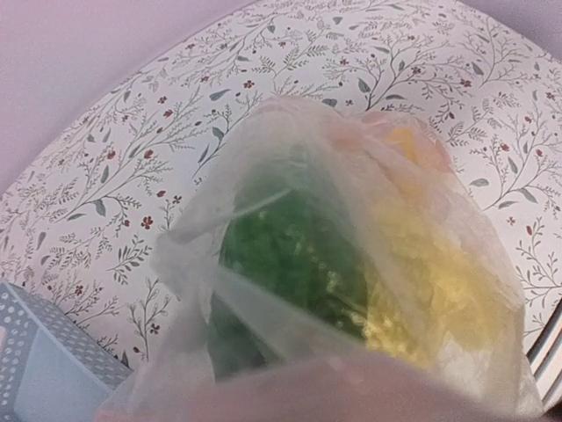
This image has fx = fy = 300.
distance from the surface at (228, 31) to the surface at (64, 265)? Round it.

That's roughly 0.48 m.

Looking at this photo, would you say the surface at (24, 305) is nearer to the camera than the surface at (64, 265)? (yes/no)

yes

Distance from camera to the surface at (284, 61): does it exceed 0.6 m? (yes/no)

no

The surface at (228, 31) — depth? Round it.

Its depth is about 0.49 m.

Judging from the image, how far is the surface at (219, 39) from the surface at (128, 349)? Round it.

Approximately 0.51 m.

